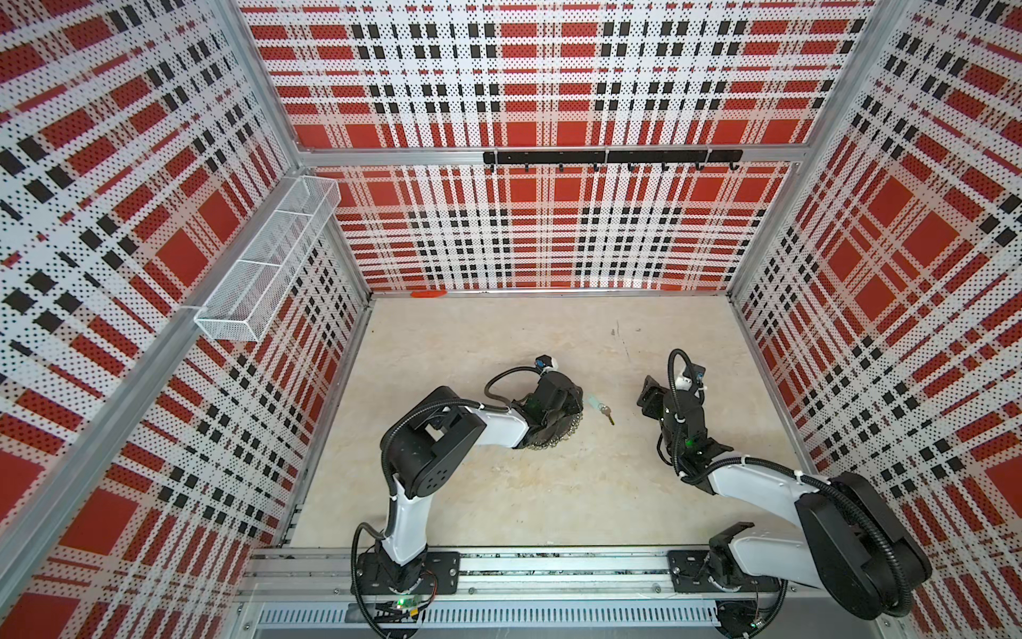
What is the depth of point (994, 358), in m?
0.567
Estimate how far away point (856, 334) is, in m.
0.812
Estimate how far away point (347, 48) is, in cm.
77.4
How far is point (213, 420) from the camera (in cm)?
69.2
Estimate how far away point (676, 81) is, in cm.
81.8
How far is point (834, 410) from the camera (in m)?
0.870
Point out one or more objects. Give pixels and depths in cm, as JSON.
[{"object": "key with green cover", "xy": [604, 409], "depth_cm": 97.9}, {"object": "aluminium base rail", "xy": [505, 592], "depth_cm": 73.3}, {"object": "white wire mesh basket", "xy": [237, 306], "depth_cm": 70.0}, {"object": "black hook rail", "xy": [698, 157], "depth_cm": 89.8}]
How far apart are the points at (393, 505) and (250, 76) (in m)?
0.872
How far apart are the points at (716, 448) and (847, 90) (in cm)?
78.3
